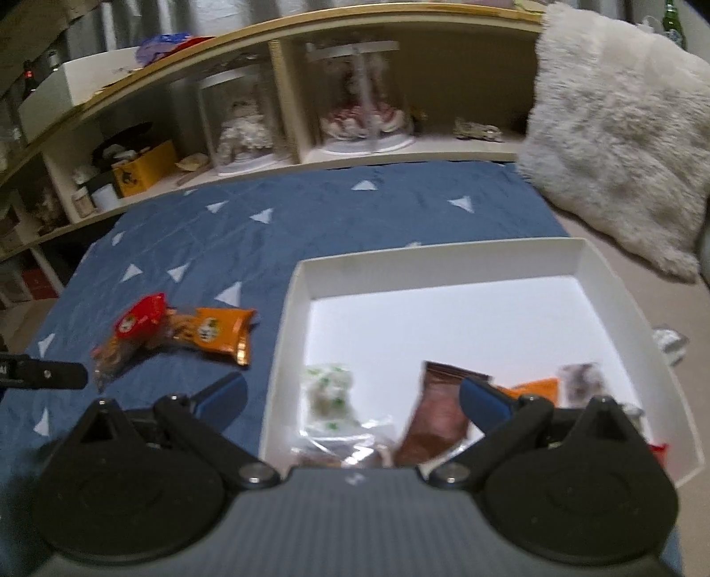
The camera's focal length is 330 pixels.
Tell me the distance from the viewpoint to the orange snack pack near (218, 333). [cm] 31.2 centimetres.
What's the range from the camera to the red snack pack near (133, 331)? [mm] 294 millimetres.
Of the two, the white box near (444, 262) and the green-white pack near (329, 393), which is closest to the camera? The green-white pack.
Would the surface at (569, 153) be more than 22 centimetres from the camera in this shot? Yes.
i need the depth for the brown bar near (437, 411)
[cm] 23.5 centimetres.
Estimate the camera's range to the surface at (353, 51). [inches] 17.8 inches.
